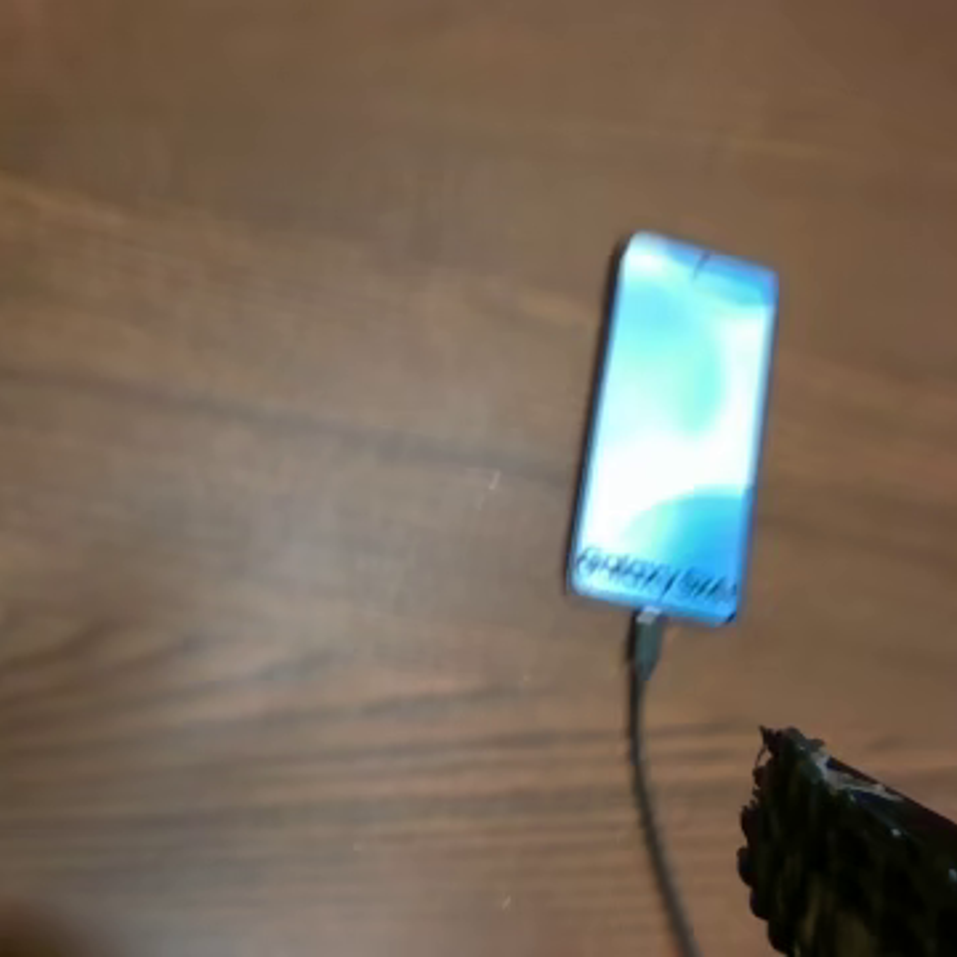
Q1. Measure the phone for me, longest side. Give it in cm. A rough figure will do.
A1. 16

